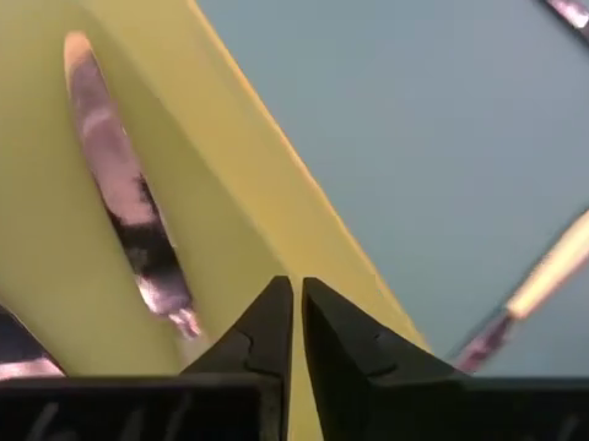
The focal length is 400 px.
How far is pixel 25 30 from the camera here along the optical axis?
0.142 m

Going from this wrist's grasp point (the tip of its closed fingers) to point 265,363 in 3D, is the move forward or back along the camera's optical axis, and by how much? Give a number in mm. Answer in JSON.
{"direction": "back", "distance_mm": 49}

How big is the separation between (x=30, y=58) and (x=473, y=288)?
0.841ft

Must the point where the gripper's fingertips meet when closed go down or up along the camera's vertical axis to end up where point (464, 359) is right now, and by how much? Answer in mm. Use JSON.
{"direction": "down", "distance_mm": 65}

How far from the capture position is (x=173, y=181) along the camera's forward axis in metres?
0.169

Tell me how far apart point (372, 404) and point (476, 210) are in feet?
0.704

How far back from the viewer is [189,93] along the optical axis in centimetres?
17.0

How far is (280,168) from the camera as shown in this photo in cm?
19.1

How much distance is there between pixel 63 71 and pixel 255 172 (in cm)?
8.9

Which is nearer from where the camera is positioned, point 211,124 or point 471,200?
point 211,124

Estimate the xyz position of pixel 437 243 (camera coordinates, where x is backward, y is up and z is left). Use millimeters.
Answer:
(-235, -13, -81)

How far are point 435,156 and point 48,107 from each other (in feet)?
0.633

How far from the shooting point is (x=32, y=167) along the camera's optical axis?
0.478ft

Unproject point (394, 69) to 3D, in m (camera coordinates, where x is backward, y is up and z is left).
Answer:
(-0.214, 0.080, -0.052)

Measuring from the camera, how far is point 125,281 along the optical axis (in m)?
0.163

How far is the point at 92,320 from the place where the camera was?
159 millimetres

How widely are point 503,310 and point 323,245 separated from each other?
0.457 ft

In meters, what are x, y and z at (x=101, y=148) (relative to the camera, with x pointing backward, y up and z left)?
(-0.154, 0.029, 0.078)

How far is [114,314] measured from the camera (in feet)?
0.533

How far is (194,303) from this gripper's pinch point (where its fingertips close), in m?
0.083

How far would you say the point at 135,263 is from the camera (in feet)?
0.535

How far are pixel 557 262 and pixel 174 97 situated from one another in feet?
0.815

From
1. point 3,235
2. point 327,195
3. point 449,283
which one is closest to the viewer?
point 3,235

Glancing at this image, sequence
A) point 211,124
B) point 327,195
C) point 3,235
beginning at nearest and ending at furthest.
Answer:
point 3,235, point 211,124, point 327,195

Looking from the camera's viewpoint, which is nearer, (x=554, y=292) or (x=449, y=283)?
(x=449, y=283)

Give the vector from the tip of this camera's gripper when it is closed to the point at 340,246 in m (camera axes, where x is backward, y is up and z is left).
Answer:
(-0.098, 0.006, -0.022)
